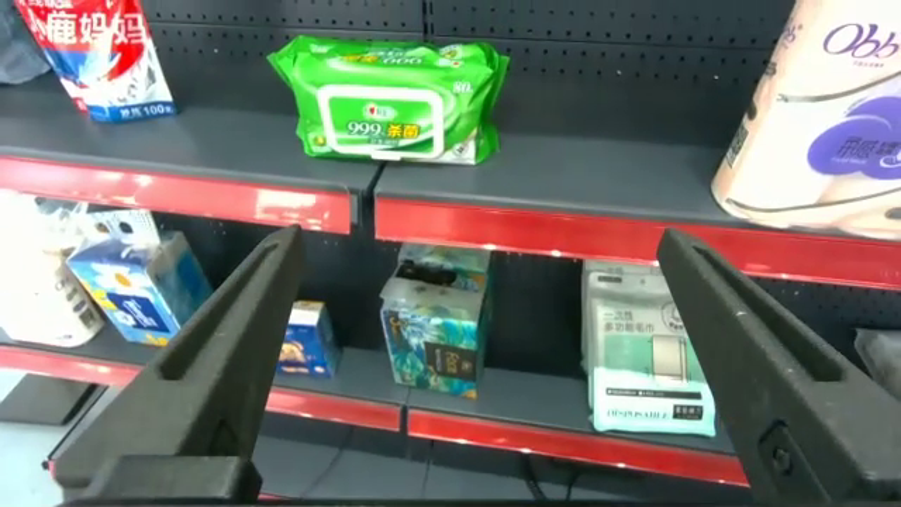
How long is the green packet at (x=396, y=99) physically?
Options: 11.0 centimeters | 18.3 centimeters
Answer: 18.3 centimeters
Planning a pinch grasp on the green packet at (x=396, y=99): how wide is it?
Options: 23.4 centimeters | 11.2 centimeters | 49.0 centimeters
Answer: 11.2 centimeters
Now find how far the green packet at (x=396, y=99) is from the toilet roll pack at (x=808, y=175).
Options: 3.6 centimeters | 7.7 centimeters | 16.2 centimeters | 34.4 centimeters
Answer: 34.4 centimeters
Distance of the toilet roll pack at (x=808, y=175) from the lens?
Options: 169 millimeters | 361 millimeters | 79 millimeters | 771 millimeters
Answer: 361 millimeters
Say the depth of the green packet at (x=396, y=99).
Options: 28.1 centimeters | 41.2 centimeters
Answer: 41.2 centimeters
